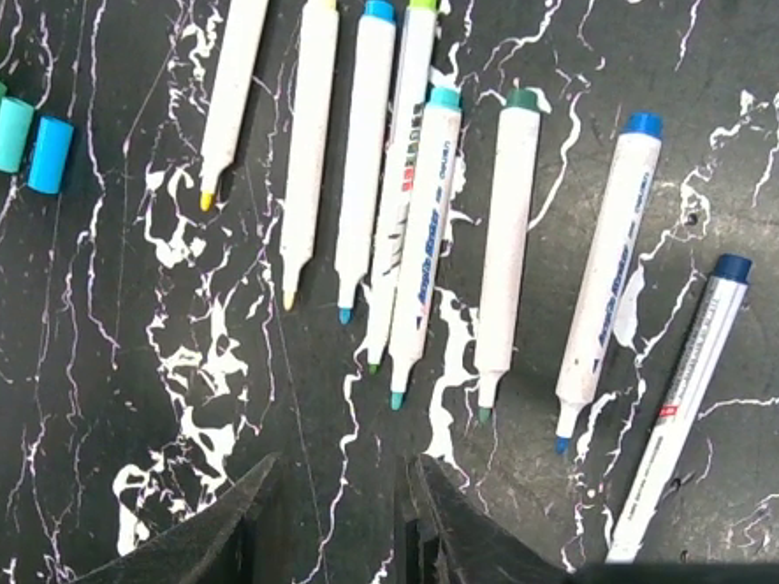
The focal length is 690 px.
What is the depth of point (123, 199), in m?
0.293
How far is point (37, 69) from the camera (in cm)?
29.8
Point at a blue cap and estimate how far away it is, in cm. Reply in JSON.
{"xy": [642, 124], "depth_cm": 20.9}
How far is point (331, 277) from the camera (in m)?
0.265
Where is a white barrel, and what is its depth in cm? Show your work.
Pixel: (516, 141)
Edge pixels: (488, 413), (522, 91)
Span in pixels = sqrt((522 - 488)**2 + (413 - 91)**2) = 324 px
Actual span ~ 10.7 cm
Distance from the camera = focal length * actual span / span in pixels = 690 * 10.7 / 324 = 22.8 cm
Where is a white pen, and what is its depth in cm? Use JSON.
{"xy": [720, 305], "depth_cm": 21.0}
